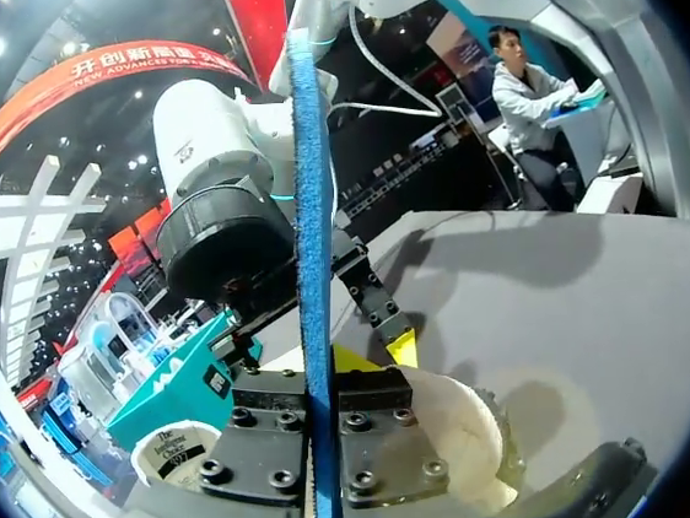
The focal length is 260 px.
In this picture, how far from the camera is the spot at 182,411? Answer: 28.3 cm
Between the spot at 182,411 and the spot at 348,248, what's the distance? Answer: 36.2 cm
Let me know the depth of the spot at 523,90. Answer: 86.1 cm
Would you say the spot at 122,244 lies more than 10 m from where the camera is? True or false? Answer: False
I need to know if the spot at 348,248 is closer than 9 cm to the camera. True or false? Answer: False
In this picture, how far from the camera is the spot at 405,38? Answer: 240.0 cm
